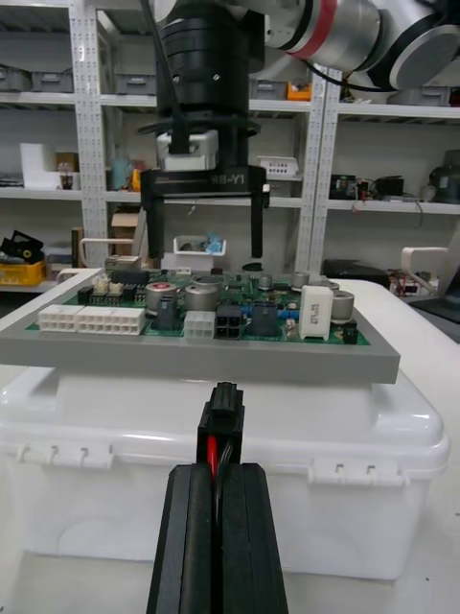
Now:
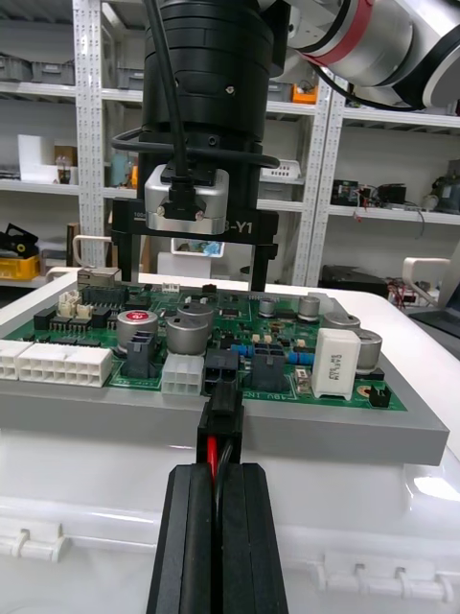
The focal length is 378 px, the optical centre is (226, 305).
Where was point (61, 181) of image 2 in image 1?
[64, 187]
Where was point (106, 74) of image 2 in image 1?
[104, 80]
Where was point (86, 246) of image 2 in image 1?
[91, 249]
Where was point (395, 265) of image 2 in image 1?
[396, 257]
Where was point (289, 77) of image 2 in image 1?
[283, 75]
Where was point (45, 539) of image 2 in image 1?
[100, 455]
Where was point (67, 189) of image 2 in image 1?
[70, 194]
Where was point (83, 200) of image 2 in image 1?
[86, 204]
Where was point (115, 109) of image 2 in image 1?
[114, 115]
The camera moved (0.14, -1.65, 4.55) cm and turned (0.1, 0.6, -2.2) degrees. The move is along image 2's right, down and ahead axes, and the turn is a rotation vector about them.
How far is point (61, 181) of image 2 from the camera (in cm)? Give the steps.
In image 1: (64, 187)
Lens distortion: small
Corrected for the turn = (64, 187) rotated by (-0.1, -0.6, 2.2) degrees = (64, 181)
Shift in x = 64 - 61 = 3 px, too small to triangulate
Depth by eye ≈ 241.3 cm
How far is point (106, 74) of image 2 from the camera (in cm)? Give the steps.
In image 1: (104, 80)
Lens distortion: small
Corrected for the turn = (104, 80) rotated by (-0.1, -0.6, 2.2) degrees = (108, 76)
Shift in x = 108 - 106 = 2 px, too small to triangulate
Depth by eye ≈ 223.5 cm
